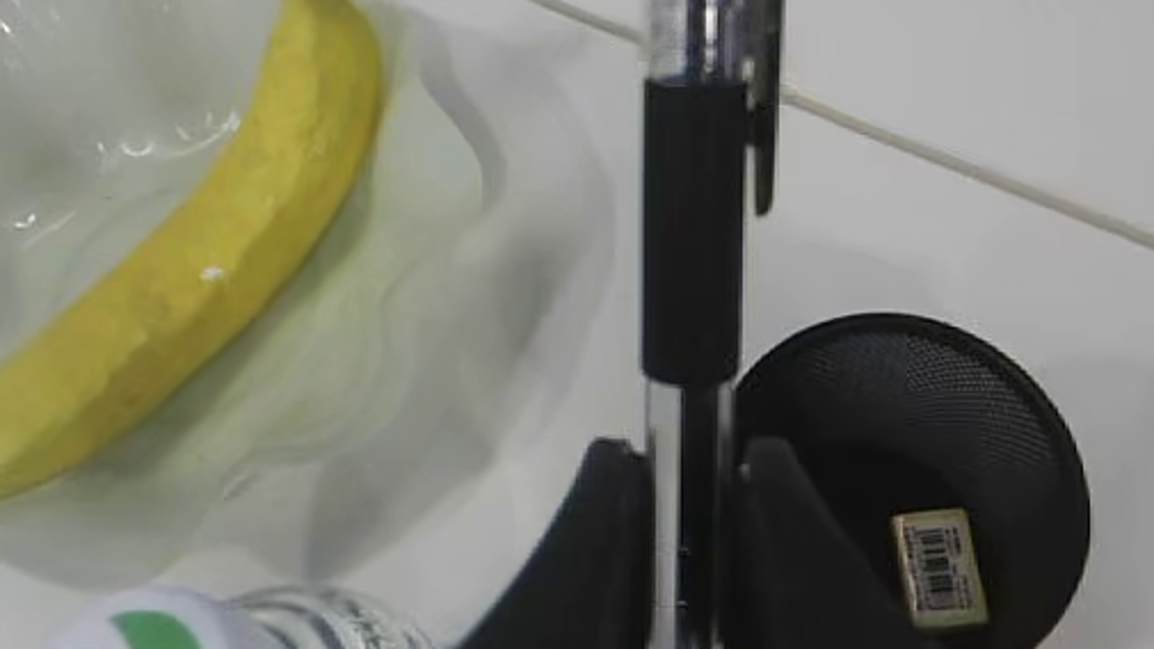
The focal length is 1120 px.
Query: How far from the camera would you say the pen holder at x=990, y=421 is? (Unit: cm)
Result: From the lens, the pen holder at x=990, y=421 is about 28.1cm away.
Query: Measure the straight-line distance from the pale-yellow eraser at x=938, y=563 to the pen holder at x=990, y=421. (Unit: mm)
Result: The pen holder at x=990, y=421 lies at a distance from the pale-yellow eraser at x=938, y=563 of about 63mm.
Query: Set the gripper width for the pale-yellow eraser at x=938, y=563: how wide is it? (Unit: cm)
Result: A grasp on the pale-yellow eraser at x=938, y=563 requires a jaw opening of about 2.2cm.
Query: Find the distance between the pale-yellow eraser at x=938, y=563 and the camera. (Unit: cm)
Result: In camera coordinates, the pale-yellow eraser at x=938, y=563 has a depth of 32.3cm.
